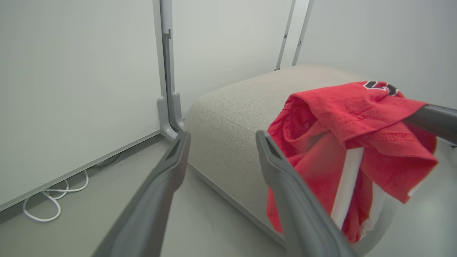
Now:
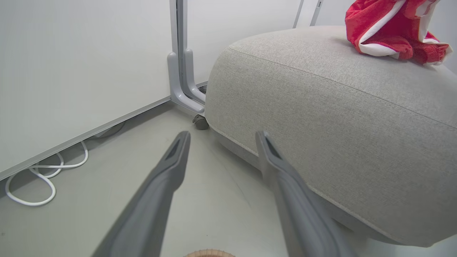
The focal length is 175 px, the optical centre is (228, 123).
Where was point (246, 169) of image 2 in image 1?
[217, 196]
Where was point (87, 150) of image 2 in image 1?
[88, 177]
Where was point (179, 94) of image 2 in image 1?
[167, 128]
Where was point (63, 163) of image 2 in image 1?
[68, 188]
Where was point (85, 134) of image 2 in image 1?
[90, 163]
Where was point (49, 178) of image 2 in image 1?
[56, 200]
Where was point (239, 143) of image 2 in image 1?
[206, 175]
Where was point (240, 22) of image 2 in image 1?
[223, 65]
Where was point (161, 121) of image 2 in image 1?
[152, 151]
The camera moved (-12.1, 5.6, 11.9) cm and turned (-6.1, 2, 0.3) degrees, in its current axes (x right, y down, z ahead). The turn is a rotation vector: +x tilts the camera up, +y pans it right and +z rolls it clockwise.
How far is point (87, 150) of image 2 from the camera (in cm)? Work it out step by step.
In image 1: (88, 177)
Lens distortion: too large to triangulate
Depth by eye ~ 52.5 cm
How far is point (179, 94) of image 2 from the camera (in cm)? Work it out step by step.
In image 1: (167, 128)
Lens distortion: small
Without the rotation = (167, 128) rotated by (6.1, -2, -0.3) degrees = (160, 110)
Shift in x = 160 - 179 = -19 px
Pixels from centre = 160 - 228 = -68 px
Depth = (focal length * move right - pixels from centre * move ahead) / shift = (175 * (-12.1) - (-68) * 11.9) / (-19) = (-2117.5 - (-809.2)) / (-19) = -1308.3 / (-19) = 68.9 cm
